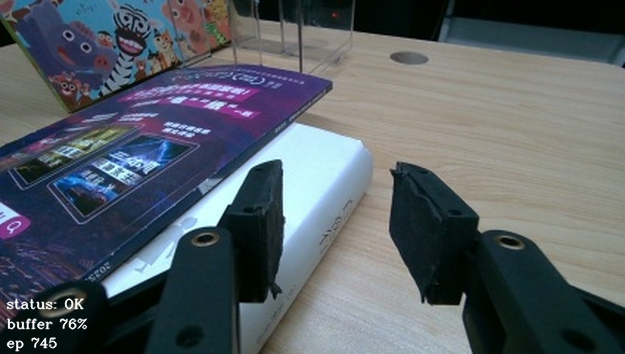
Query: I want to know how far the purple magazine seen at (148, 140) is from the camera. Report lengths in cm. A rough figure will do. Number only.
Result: 19
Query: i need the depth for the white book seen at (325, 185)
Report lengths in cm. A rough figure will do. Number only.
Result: 17
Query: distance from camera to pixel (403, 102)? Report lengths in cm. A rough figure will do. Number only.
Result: 32
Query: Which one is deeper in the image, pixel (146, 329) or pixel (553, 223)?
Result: pixel (553, 223)
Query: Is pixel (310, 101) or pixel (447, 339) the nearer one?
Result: pixel (447, 339)
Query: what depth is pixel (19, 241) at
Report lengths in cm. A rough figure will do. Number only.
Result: 13
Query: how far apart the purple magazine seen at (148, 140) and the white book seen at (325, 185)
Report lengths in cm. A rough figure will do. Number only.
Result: 11
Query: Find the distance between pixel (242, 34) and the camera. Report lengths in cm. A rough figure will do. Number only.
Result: 34
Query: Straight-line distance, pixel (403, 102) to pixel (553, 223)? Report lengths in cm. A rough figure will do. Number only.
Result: 17
